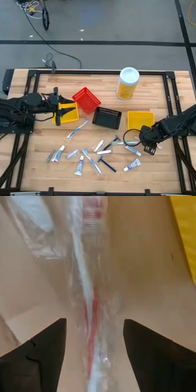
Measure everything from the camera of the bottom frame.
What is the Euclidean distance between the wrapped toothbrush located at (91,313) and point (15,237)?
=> Approximately 7.0 centimetres.
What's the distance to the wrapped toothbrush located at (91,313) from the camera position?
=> It's roughly 12.4 centimetres from the lens.
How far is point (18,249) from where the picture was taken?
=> 10.8 centimetres or so.
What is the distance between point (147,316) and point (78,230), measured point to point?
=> Roughly 7.3 centimetres.
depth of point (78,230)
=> Depth: 10.5 centimetres.
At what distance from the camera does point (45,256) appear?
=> Its depth is about 11.0 centimetres.
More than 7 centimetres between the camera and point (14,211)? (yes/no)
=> yes
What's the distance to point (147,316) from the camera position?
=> The depth is 12.4 centimetres.
